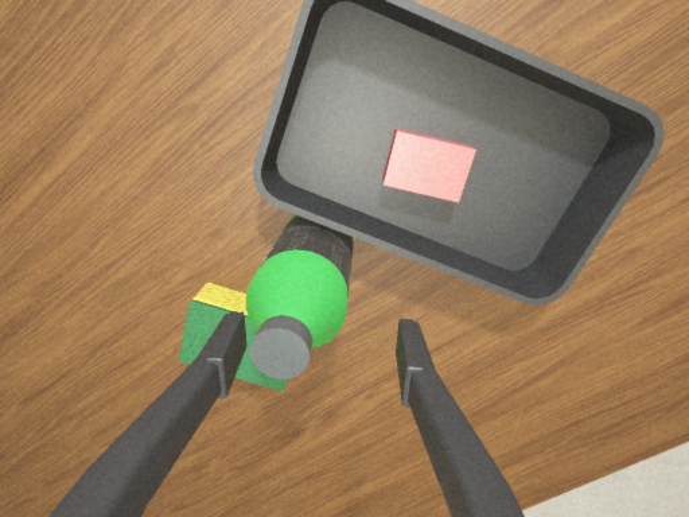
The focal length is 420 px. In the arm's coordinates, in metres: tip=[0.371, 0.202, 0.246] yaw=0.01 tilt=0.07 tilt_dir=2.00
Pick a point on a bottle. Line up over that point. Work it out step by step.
Bottle: at (299, 296)
Where the gripper would land: (346, 206)
Gap right in the image: about -0.019 m
Gap up in the image: about -0.018 m
Image right, in the arm's axes = (cos(yaw), sin(yaw)) = (cos(0.01), sin(0.01)) = (1.000, 0.010)
Image up, in the arm's axes = (-sin(yaw), cos(yaw)) = (-0.010, 1.000)
Move = gap right * image right + gap up * image up = -0.019 * (1.000, 0.010) + (-0.018) * (-0.010, 1.000) = (-0.019, -0.018) m
New position = tip + move = (0.371, 0.202) + (-0.019, -0.018) = (0.352, 0.184) m
Distance to move = sqrt((-0.019)^2 + (-0.018)^2) = 0.026 m
Lined up before the move (within 0.02 m)? 0.026 >= 0.02, so no
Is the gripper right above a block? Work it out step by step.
Block: at (427, 164)
Where the gripper would land: (346, 206)
Gap right in the image: about 0.057 m
Gap up in the image: about 0.039 m
Image right, in the arm's axes = (cos(yaw), sin(yaw)) = (cos(0.01), sin(0.01)) = (1.000, 0.010)
Image up, in the arm's axes = (-sin(yaw), cos(yaw)) = (-0.010, 1.000)
Move = gap right * image right + gap up * image up = 0.057 * (1.000, 0.010) + 0.039 * (-0.010, 1.000) = (0.057, 0.040) m
New position = tip + move = (0.371, 0.202) + (0.057, 0.040) = (0.428, 0.242) m
Distance to move = sqrt(0.057^2 + 0.040^2) = 0.070 m
Lined up (within 0.02 m)? 0.070 >= 0.02, so no
